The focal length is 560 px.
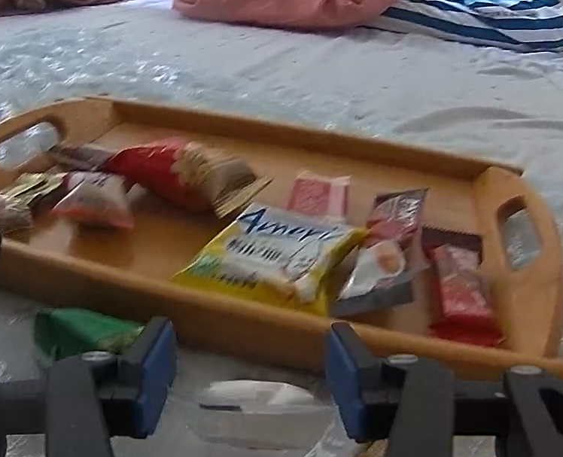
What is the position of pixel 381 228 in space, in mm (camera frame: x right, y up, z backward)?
(58, 0, -319)

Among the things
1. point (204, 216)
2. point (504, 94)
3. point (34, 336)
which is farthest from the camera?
point (504, 94)

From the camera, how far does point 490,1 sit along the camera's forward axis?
1.199 m

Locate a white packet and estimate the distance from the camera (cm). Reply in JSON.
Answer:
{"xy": [259, 414], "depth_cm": 12.8}

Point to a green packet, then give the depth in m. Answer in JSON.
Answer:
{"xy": [82, 327], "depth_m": 0.202}

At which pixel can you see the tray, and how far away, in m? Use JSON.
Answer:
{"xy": [537, 260], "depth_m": 0.278}

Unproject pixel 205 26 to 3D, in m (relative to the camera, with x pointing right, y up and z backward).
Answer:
(-0.150, 0.399, -1.057)

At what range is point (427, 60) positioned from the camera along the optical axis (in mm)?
943

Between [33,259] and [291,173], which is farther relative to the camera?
[291,173]

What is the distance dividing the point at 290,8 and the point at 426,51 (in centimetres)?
28.6

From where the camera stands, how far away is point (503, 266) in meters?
0.298

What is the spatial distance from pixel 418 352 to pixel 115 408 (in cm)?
15.2

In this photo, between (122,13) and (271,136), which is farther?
(122,13)

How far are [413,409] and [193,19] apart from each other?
3.935 feet

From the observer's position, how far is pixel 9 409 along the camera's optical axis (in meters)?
0.082

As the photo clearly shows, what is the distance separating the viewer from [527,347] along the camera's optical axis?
228 mm

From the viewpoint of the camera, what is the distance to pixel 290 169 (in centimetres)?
41.1

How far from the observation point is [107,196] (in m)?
0.298

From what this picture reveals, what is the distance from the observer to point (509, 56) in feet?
3.536

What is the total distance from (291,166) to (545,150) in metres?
0.304
